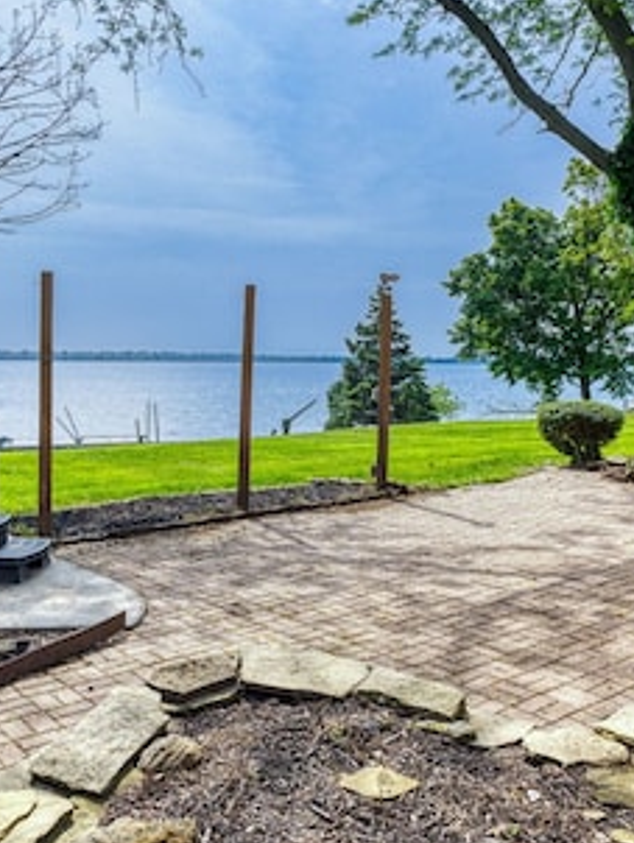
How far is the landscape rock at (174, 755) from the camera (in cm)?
255.0
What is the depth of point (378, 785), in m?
2.391
